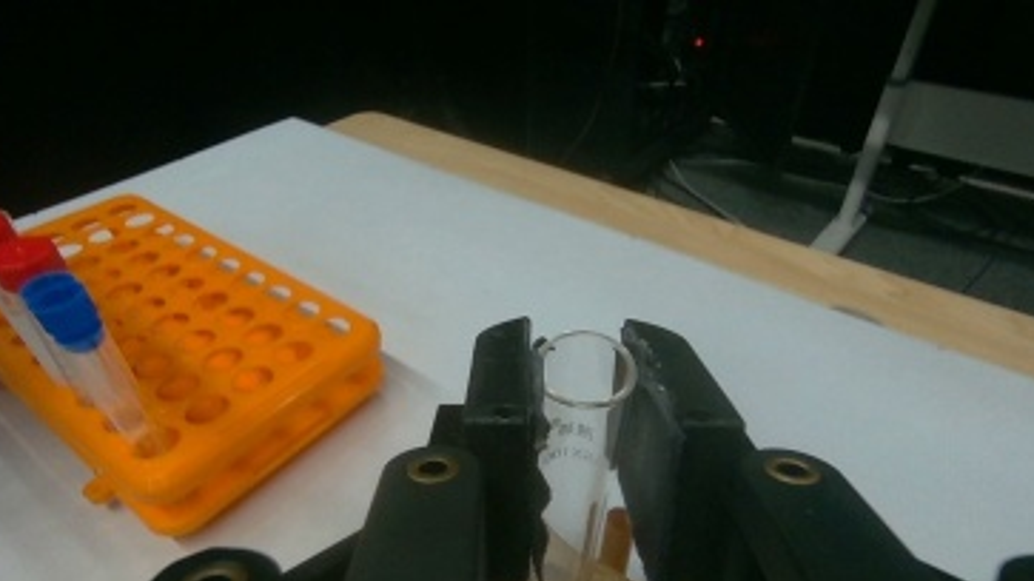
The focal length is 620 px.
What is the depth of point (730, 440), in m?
0.074
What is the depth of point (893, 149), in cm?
185.7
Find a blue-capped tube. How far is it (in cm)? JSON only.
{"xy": [61, 306], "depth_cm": 19.0}
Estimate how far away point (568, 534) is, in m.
0.094
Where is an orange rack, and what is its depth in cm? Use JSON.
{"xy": [252, 354], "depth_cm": 28.1}
